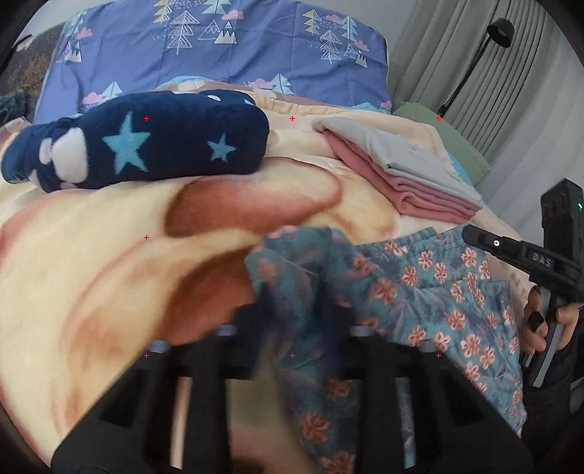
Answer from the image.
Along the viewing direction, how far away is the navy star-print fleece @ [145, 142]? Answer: From the viewpoint of this photo, the navy star-print fleece @ [145, 142] is 15.4 cm away.
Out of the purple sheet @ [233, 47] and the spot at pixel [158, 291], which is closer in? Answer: Out of the purple sheet @ [233, 47] and the spot at pixel [158, 291], closest to the camera is the spot at pixel [158, 291].
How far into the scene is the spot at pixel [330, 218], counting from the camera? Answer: The spot at pixel [330, 218] appears at a camera distance of 19.3 cm.
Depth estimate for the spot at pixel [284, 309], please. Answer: The spot at pixel [284, 309] has a depth from the camera of 10.0 cm.
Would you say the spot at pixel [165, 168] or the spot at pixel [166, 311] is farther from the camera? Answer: In terms of distance to the camera, between the spot at pixel [165, 168] and the spot at pixel [166, 311] the larger belongs to the spot at pixel [165, 168].
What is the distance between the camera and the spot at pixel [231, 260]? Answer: The spot at pixel [231, 260] has a depth from the camera of 14.2 cm.
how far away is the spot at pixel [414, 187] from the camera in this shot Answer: Judging by eye, the spot at pixel [414, 187] is 21.9 cm from the camera.
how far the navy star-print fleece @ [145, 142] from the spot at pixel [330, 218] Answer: The segment joining the navy star-print fleece @ [145, 142] and the spot at pixel [330, 218] has a length of 18.0 cm.
